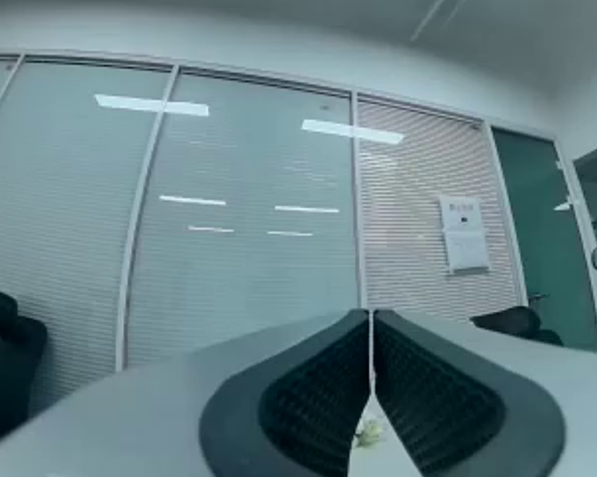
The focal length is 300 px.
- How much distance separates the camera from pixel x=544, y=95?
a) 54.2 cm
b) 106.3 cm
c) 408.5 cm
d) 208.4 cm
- d)
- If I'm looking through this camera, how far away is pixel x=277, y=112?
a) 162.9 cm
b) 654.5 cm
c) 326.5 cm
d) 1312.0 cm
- a)
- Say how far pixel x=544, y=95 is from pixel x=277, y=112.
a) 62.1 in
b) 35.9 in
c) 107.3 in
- c)
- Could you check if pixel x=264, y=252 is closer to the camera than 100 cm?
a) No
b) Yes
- a)
